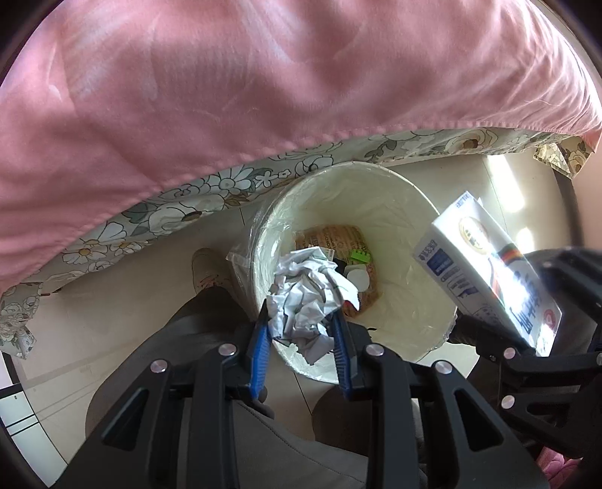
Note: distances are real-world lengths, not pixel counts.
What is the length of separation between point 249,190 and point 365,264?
0.331 meters

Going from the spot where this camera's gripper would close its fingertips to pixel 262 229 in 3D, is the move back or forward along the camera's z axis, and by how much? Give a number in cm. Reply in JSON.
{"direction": "forward", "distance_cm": 9.3}

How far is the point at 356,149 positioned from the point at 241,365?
8.08 inches

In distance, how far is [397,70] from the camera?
0.082 meters

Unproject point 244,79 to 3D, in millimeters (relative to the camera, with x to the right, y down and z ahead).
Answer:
(-24, -70, 73)

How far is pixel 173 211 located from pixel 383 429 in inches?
8.85

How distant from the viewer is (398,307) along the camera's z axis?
0.344 meters

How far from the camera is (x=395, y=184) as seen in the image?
247mm

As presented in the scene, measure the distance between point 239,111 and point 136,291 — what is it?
23.74 inches

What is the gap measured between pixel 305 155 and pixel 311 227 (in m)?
0.192

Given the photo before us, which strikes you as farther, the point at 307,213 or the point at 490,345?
the point at 307,213

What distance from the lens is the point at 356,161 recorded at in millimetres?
236

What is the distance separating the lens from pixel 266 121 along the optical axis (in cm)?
10.2

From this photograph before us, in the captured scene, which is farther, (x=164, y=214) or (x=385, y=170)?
(x=385, y=170)

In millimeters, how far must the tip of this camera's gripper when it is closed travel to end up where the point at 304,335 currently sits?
38

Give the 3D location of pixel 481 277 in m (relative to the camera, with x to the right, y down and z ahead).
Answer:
(0.092, 0.014, 0.092)

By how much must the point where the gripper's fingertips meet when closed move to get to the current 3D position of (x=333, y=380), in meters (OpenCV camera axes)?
(0.033, 0.107, 0.090)

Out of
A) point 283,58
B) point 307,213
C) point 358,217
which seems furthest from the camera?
point 358,217

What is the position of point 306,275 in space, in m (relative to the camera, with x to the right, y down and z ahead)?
(0.001, 0.011, 0.095)

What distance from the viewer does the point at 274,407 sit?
1.578ft

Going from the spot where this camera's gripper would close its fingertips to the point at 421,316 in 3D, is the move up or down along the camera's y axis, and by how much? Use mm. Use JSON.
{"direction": "down", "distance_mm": 56}

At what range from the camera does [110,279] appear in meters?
0.486

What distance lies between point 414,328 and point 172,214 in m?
0.320

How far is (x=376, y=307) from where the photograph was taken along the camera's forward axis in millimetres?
407

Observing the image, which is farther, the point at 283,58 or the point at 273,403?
the point at 273,403

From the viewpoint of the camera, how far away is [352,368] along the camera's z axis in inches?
2.72

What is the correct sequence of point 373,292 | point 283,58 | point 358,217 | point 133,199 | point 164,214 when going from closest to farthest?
point 283,58, point 133,199, point 164,214, point 358,217, point 373,292
